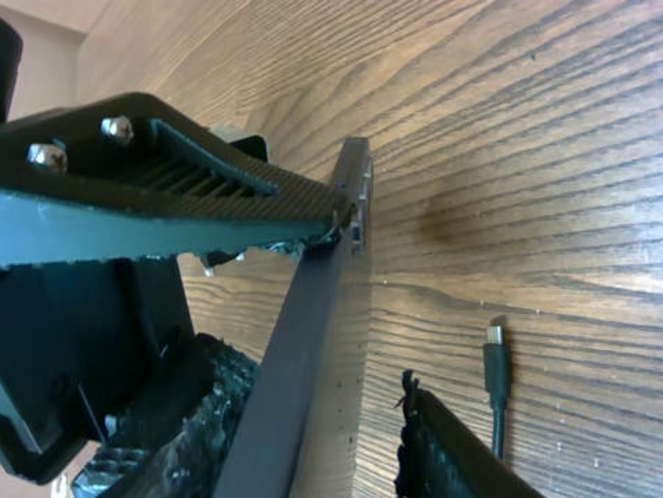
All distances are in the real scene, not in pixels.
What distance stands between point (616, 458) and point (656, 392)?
28mm

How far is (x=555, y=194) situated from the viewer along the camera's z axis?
0.17 m

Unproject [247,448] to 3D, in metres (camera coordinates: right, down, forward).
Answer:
(-0.012, 0.028, 0.064)

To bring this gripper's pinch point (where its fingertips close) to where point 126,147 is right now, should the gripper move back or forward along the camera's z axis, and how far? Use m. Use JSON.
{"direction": "forward", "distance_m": 0.018}

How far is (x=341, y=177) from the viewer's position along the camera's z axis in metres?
0.12

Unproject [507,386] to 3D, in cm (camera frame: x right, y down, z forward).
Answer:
(7.1, 5.6, 18.2)

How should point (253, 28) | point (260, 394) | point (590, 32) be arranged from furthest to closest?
point (253, 28)
point (590, 32)
point (260, 394)

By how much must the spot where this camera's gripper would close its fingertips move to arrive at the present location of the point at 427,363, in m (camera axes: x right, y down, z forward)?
(0.047, 0.020, 0.121)

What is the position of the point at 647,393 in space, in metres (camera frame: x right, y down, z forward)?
(0.107, 0.049, 0.150)

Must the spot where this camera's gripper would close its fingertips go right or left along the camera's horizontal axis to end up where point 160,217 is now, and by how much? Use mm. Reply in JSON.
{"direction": "left", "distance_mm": 32}

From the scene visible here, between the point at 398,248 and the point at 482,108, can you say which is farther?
the point at 398,248

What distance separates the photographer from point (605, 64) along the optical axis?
163 millimetres

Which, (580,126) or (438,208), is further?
(438,208)

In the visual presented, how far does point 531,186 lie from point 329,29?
0.546 feet

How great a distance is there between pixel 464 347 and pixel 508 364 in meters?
0.02

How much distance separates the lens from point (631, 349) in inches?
6.07

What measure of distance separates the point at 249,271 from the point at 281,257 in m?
0.04

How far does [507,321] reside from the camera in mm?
187

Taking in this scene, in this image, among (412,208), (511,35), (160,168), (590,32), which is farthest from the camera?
(412,208)

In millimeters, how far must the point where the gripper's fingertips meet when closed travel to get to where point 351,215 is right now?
44

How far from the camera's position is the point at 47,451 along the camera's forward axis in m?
0.14

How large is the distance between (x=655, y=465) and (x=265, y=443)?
5.92 inches

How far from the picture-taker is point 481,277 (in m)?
0.20

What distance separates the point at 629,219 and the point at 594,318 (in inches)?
1.47

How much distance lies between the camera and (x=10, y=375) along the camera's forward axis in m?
0.11

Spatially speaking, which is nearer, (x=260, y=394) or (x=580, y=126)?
(x=260, y=394)

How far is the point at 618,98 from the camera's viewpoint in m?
0.16
